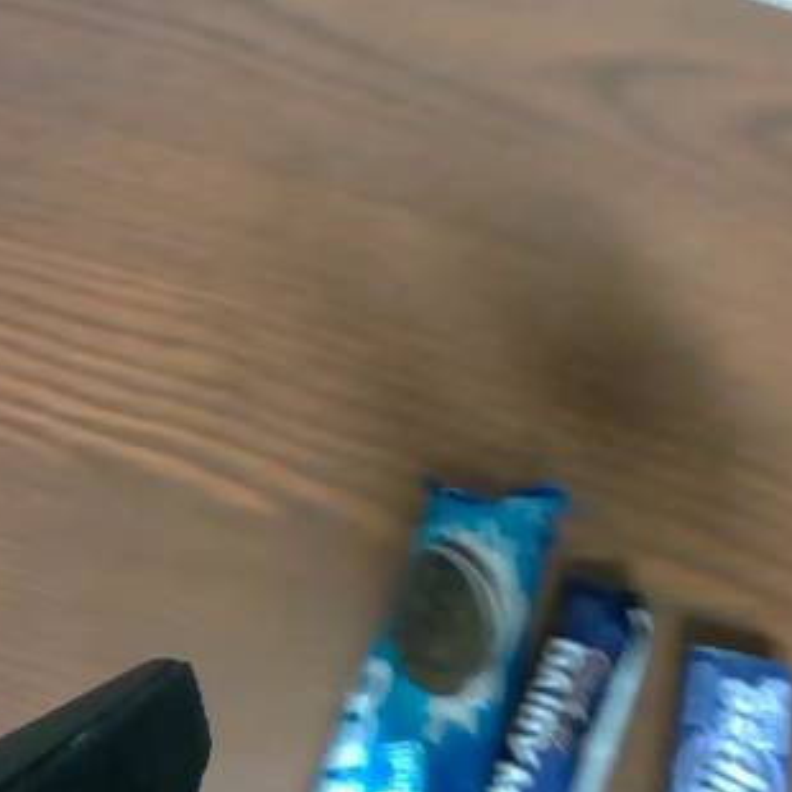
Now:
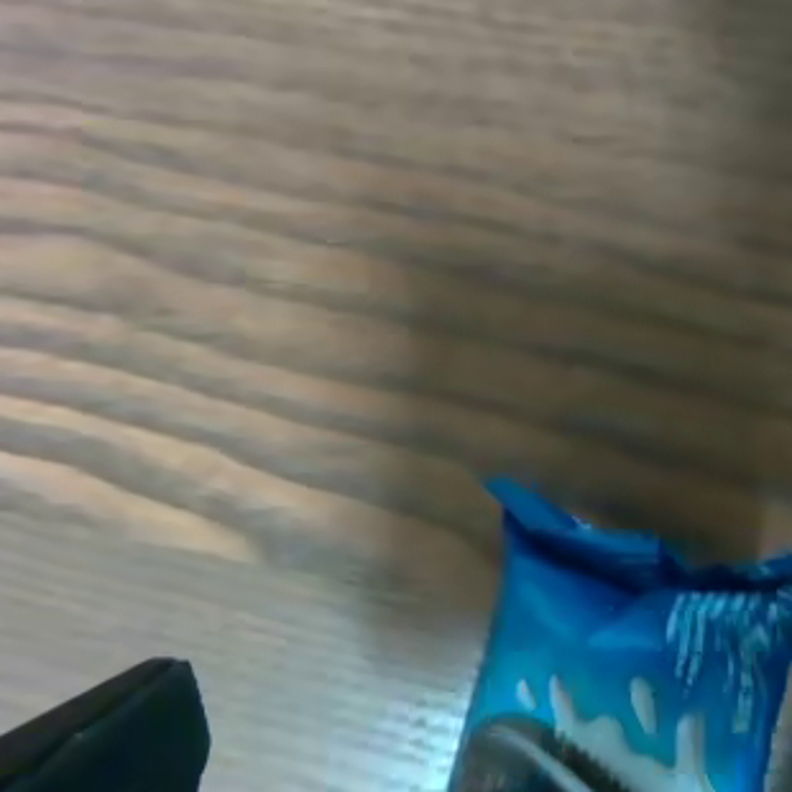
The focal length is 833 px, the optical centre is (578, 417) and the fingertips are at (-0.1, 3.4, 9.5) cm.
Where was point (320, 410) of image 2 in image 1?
[336, 449]
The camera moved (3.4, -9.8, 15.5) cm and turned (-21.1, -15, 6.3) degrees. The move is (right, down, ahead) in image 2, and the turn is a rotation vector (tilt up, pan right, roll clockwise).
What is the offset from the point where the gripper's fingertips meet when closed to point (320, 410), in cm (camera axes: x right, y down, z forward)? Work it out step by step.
Same point in image 1: (336, 449)
Lens distortion: small
Corrected for the turn = (336, 449) rotated by (21.1, 15, -6.3) degrees = (544, 151)
Parallax in y = 151 - 410 = -259 px
Pixels from centre = 151 - 417 = -266 px
Depth = (focal length × move down - pixels from centre × move ahead) / parallax = (833 × (-9.8) - (-266) × 15.5) / (-259) = (-8163.4 - (-4123)) / (-259) = -4040.4 / (-259) = 15.6 cm
Right of the camera = (x - centre x) × depth / focal length = (320 - 578) × 15.6 / 833 = -4.8 cm
Down from the camera = (y - centre y) × depth / focal length = (410 - 417) × 15.6 / 833 = -0.1 cm
From the fingertips = (right, down, depth) - fingertips = (-4.8, -0.1, 15.6) - (-0.1, 3.4, 9.5) = (-4.7, -3.5, 6.1) cm
Between the fingers? no
